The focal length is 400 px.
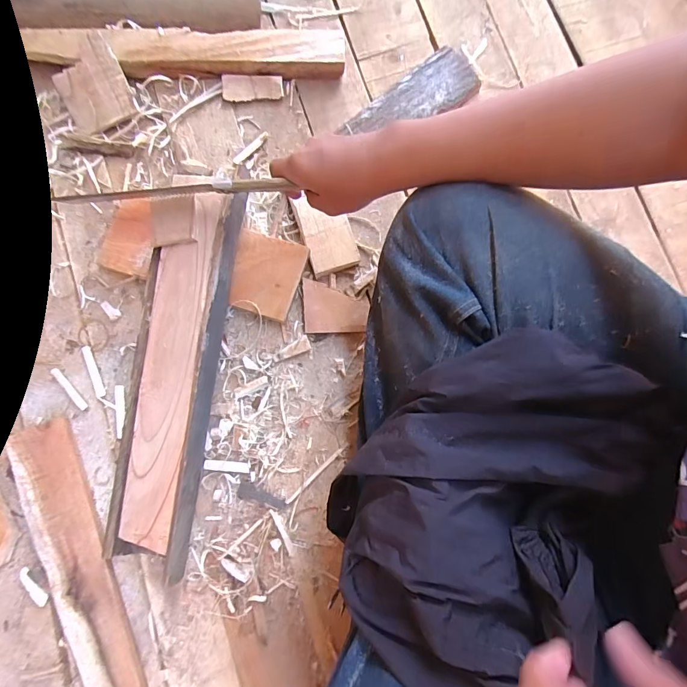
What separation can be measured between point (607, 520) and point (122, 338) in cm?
52.0

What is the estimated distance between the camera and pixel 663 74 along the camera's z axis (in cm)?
23.5

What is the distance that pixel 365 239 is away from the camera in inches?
20.13

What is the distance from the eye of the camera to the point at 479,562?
0.903 feet

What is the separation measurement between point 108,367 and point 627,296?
53.1 cm

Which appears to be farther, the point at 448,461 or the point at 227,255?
the point at 227,255

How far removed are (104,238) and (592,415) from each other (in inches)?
21.50

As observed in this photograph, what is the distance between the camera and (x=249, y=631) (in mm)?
429

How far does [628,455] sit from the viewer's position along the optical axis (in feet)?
0.938

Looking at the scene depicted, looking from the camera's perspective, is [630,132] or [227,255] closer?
[630,132]

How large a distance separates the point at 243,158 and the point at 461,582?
0.515 metres

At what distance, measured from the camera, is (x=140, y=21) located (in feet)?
1.773

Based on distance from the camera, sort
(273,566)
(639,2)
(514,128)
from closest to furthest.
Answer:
(514,128) → (273,566) → (639,2)

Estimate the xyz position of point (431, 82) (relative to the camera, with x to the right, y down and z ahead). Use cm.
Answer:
(11.5, -34.1, 52.6)

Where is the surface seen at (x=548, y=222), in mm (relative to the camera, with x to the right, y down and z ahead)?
(164, -97, 321)

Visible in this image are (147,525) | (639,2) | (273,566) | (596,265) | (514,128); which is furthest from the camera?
(639,2)

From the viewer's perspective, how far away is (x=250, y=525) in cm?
45.2

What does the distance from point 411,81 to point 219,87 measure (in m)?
0.254

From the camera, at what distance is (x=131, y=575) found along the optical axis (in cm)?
43.8

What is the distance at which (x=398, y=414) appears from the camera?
32.5cm

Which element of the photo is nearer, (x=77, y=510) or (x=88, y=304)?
(x=77, y=510)

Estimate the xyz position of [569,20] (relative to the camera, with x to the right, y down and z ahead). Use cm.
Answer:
(32.1, -45.9, 57.2)
